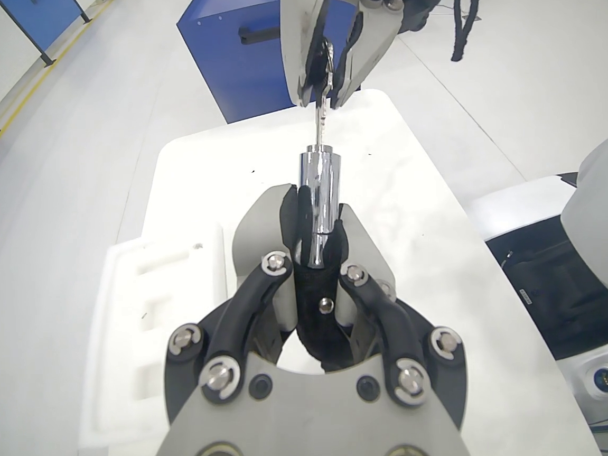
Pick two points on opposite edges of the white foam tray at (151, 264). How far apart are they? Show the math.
Physical span ≈ 28.9 cm
Opposite edges: (134, 442), (172, 237)
Apparent span = √((172 − 134)² + (442 − 237)²) = 208 px
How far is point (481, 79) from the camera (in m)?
1.593
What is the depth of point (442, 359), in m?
0.066
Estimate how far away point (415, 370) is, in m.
0.060
